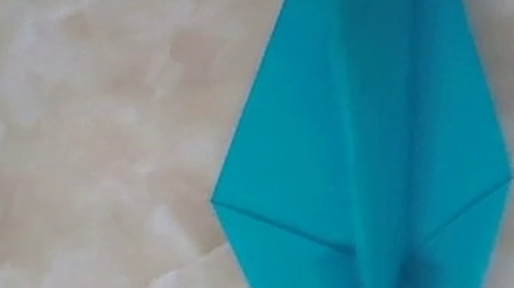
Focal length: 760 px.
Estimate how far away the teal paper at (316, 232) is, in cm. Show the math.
True size ≈ 9.3 cm
Endpoints: (213, 202), (480, 282)
Size in the image = √((480 - 213)² + (282 - 202)²) = 279 px
Distance = focal length · true size / size in the image = 760 · 9.3 / 279 = 25.3 cm
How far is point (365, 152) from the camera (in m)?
0.266
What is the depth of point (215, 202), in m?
0.261
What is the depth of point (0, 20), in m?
0.313
